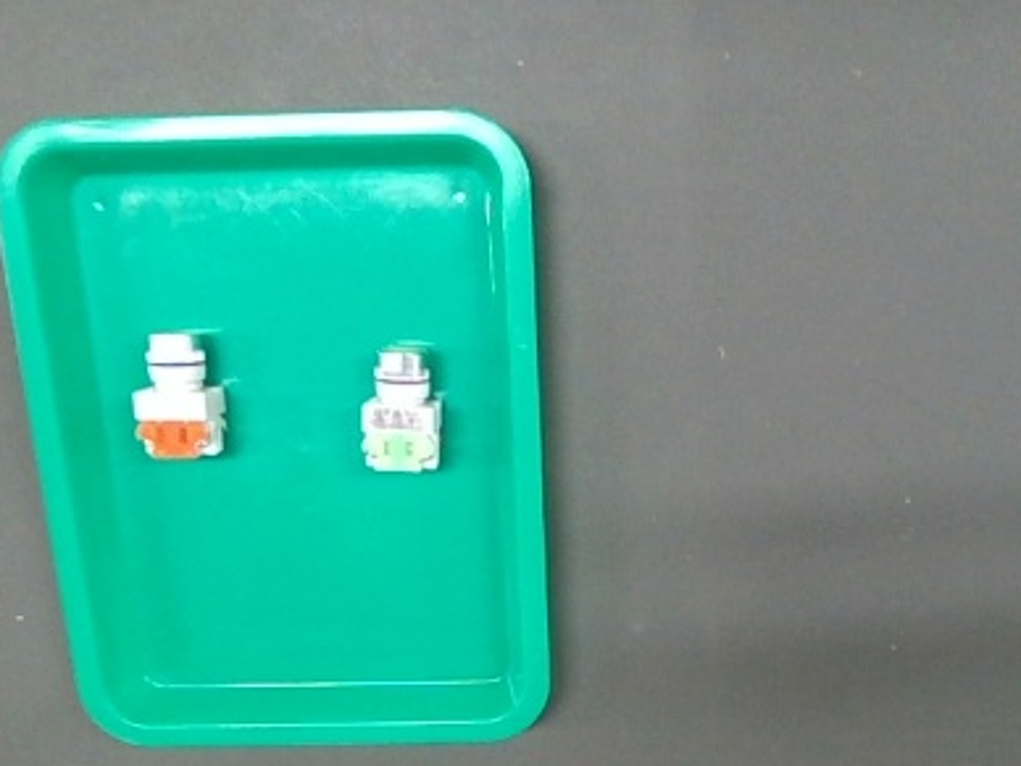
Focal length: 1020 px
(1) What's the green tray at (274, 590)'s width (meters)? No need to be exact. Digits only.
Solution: 0.26
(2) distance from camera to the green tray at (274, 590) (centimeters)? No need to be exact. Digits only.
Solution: 58
